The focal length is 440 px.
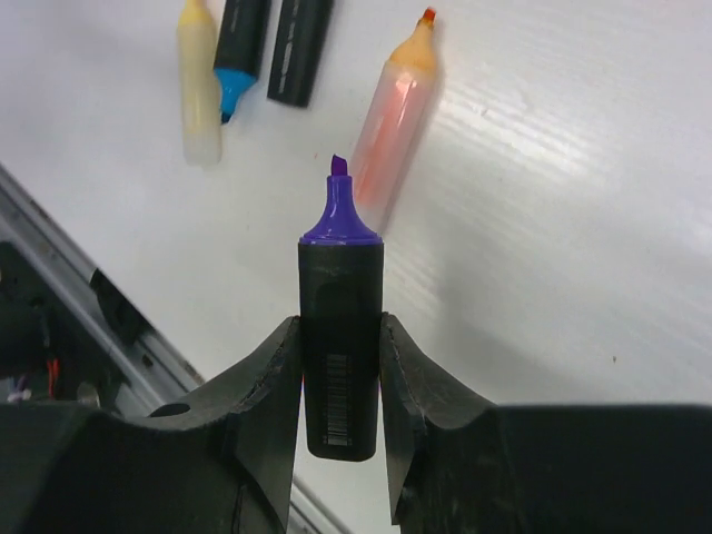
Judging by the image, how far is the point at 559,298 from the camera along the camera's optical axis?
17.5cm

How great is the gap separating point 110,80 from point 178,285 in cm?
15.7

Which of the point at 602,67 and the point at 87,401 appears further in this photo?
the point at 87,401

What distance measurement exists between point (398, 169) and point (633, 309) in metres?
0.11

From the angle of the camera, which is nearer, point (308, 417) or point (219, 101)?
point (308, 417)

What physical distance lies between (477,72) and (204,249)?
185mm

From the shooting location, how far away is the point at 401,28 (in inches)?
7.91

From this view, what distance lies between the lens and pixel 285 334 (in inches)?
4.85

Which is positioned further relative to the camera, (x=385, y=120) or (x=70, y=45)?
(x=70, y=45)

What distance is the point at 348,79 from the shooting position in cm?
21.6

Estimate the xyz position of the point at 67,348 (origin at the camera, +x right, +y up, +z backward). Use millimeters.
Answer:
(-235, -64, -352)

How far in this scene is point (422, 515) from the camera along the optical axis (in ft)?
0.21

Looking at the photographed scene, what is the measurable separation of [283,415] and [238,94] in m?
0.20

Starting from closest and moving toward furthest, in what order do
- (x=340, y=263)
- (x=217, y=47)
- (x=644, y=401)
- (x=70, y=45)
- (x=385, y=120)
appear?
(x=340, y=263) → (x=644, y=401) → (x=385, y=120) → (x=217, y=47) → (x=70, y=45)

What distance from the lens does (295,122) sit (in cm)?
23.3

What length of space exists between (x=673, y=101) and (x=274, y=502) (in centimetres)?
17.8

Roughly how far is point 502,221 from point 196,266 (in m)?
0.19

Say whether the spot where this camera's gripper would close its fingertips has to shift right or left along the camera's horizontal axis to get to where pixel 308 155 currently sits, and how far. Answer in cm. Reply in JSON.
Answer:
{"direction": "left", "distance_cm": 2.1}

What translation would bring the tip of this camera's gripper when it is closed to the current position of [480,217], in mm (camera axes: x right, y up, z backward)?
(58, 42, -40)

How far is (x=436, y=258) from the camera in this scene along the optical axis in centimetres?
20.0

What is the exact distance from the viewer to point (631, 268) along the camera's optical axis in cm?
16.2

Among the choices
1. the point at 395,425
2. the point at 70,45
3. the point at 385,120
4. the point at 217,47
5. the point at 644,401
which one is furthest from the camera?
the point at 70,45

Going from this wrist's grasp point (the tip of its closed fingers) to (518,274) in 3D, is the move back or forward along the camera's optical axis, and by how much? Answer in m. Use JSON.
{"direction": "forward", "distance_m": 0.033}

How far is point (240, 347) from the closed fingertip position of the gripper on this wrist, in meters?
0.13

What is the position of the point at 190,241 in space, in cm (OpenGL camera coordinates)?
(-10.6, 1.8, -27.9)

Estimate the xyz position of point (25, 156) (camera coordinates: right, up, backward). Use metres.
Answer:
(-0.287, 0.098, -0.374)

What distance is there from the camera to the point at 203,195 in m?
0.27
